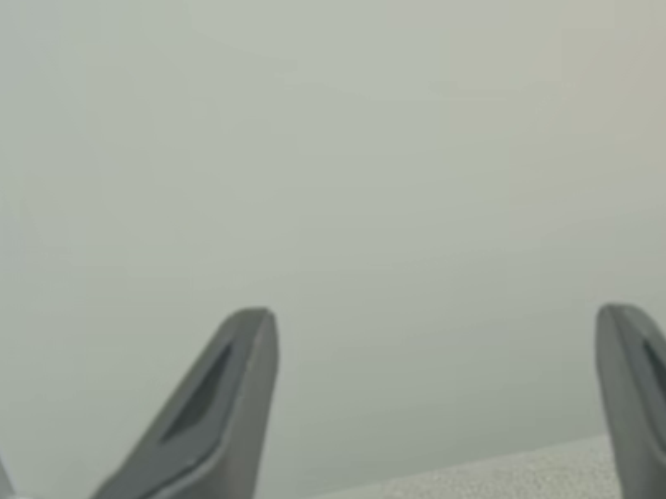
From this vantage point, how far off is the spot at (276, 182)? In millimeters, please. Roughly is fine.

577 mm

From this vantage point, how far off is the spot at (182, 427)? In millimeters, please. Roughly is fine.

86 mm

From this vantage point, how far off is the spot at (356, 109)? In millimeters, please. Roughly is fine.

557 mm

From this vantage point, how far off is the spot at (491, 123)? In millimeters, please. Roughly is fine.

557 mm

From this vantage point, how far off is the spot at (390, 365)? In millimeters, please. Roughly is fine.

629 mm

